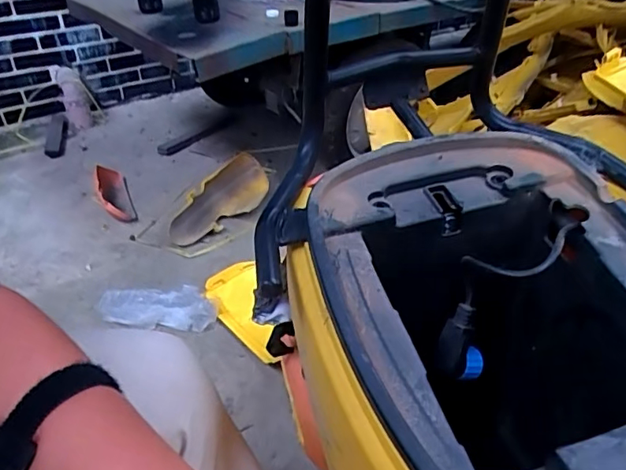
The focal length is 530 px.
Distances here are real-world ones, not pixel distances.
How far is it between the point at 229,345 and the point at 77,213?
0.710 meters

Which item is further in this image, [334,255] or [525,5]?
[525,5]

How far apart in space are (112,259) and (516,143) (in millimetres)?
1109

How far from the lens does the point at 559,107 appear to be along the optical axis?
58.82 inches

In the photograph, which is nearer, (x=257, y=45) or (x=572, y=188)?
(x=572, y=188)

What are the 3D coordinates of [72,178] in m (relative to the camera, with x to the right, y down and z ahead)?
(-0.792, -0.185, 1.751)

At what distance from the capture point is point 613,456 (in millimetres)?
287

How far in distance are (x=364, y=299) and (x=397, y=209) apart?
10.3 centimetres

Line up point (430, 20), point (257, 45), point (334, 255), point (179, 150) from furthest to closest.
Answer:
1. point (179, 150)
2. point (430, 20)
3. point (257, 45)
4. point (334, 255)

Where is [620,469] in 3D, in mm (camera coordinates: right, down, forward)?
(162, 124, 281)

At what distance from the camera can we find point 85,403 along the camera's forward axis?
287 millimetres

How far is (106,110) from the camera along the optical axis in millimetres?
1903

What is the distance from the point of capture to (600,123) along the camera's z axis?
123.1 cm

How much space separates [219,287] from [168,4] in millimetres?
678

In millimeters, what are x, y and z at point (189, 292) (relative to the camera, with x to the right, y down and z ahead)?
(-275, 129, 1188)

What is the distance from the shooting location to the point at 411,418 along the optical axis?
31.6 centimetres

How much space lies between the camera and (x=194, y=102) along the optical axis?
2057 mm

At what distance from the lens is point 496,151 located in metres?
0.469

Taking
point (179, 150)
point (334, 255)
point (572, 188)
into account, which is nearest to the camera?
point (334, 255)

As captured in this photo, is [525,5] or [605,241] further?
[525,5]

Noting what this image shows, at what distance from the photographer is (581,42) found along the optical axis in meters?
1.533

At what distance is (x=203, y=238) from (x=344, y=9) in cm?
70.9

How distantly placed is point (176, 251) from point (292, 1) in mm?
683
